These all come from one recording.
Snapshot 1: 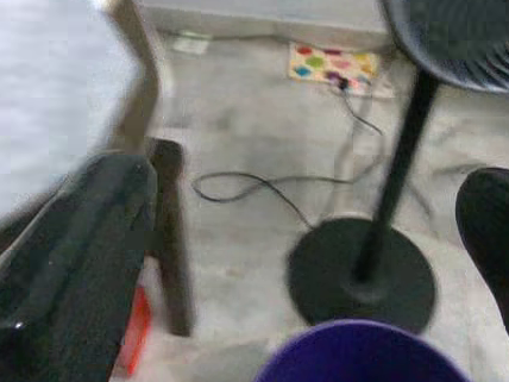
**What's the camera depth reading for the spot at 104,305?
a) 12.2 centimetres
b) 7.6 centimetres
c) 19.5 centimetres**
b)

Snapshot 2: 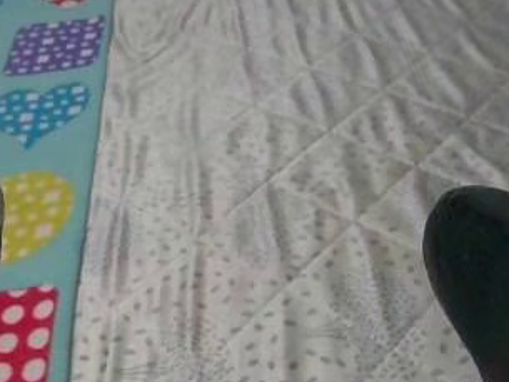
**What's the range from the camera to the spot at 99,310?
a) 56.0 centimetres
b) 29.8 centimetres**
a)

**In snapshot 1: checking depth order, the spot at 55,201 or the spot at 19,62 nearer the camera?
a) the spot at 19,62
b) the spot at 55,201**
b)

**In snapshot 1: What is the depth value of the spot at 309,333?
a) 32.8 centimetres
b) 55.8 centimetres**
b)

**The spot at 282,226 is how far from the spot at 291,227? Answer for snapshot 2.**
0.8 centimetres

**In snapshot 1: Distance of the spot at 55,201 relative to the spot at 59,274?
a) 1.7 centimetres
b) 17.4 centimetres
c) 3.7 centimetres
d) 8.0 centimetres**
a)

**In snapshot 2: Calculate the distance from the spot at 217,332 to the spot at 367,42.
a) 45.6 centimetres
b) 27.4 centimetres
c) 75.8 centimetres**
a)

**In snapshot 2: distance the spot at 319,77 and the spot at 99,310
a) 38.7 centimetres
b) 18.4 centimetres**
a)

